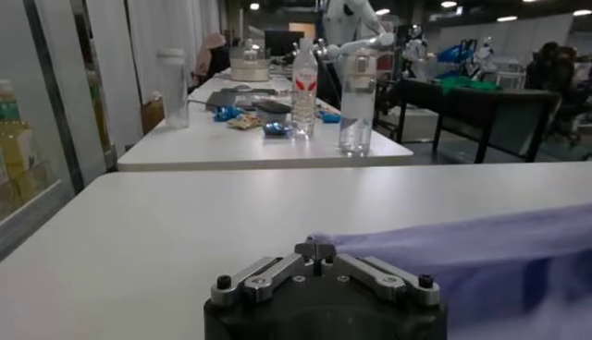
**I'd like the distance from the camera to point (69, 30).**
5.5 feet

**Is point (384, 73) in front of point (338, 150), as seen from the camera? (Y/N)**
N

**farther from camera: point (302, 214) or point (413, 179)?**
Point (413, 179)

